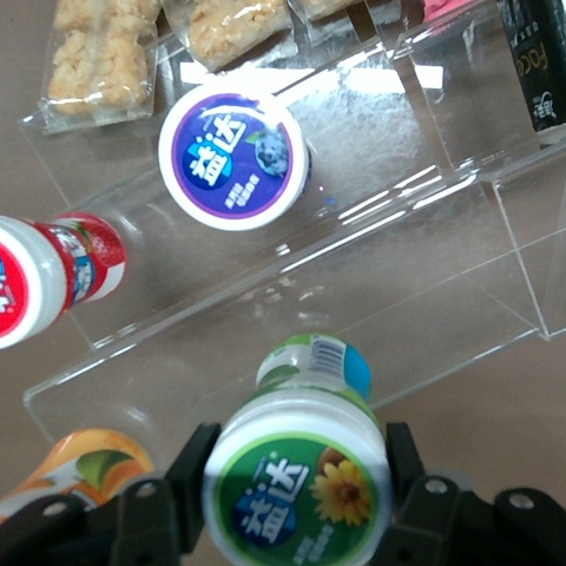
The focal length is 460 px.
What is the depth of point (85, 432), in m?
0.207
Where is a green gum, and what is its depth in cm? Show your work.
Pixel: (297, 479)
Opposite edges: (212, 449), (386, 449)
Apparent span = 386 − 212 = 174 px
Physical span ≈ 4.8 cm
Distance from the camera = focal length × physical span ÷ apparent span = 460 × 4.8 ÷ 174 = 12.7 cm
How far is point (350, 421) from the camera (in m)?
0.128
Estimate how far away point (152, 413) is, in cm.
21.7
